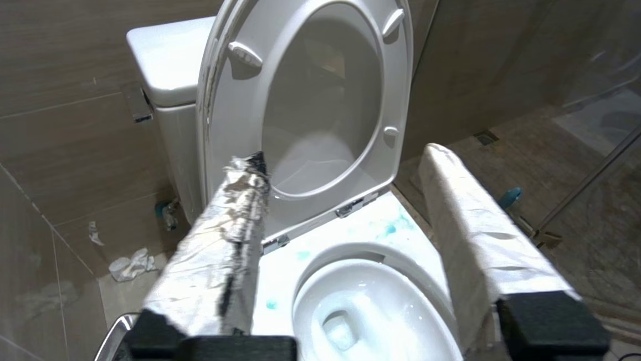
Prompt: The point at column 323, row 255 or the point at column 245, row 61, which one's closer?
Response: The point at column 245, row 61

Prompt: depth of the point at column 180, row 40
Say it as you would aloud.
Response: Five hundred forty-nine millimetres

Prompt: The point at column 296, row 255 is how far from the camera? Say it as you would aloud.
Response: Seven hundred ten millimetres

